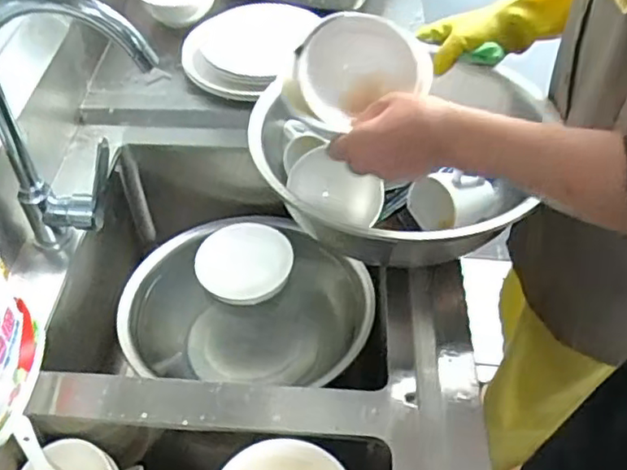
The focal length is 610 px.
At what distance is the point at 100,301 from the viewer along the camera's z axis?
2.839 feet

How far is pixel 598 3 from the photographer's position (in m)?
0.58

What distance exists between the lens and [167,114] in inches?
37.45

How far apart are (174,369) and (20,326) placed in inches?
14.62

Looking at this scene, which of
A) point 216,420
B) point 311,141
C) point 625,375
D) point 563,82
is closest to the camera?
point 625,375

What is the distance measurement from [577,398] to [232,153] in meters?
0.60

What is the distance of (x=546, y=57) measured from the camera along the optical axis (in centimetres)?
85.1

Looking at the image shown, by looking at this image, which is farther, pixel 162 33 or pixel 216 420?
pixel 162 33

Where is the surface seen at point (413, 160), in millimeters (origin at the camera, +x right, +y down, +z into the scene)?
(90, -67, 563)

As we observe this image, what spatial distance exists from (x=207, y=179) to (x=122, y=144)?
14.8cm

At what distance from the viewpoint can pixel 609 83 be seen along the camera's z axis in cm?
58.0

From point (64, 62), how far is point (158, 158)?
0.676 ft

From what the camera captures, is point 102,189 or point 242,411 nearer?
point 242,411

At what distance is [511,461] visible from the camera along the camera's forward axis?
1.06m

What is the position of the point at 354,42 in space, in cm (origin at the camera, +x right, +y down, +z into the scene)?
(3.9, -19.0, 61.5)

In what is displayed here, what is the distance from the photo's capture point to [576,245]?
2.207 ft

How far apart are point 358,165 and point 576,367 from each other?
0.46m

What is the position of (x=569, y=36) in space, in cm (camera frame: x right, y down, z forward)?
(27.5, -21.3, 68.2)

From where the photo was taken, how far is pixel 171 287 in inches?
38.09

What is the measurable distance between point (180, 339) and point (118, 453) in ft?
0.93

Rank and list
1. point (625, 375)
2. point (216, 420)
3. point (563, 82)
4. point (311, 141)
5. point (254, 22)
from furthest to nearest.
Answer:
point (254, 22) → point (311, 141) → point (563, 82) → point (216, 420) → point (625, 375)

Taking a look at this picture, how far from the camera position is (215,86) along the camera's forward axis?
0.94m

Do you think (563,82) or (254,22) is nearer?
(563,82)
